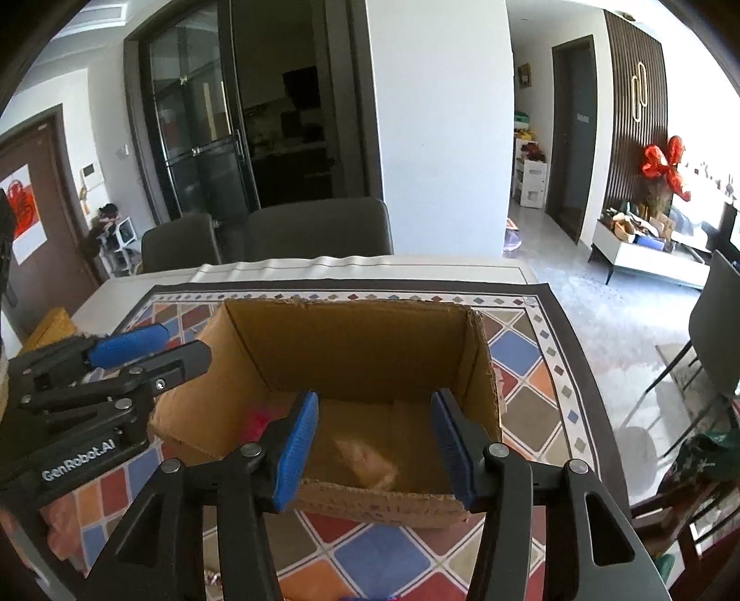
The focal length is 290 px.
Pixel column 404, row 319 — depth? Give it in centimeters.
22.8 cm.

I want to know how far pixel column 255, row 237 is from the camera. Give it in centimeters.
Close to 65.1 cm.

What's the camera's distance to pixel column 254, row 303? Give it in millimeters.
It's 244 mm away.

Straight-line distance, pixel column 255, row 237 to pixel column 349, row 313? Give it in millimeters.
It comes to 540 mm.

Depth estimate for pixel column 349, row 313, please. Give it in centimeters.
Estimated at 23.2 cm.

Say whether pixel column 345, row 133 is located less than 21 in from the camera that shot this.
no

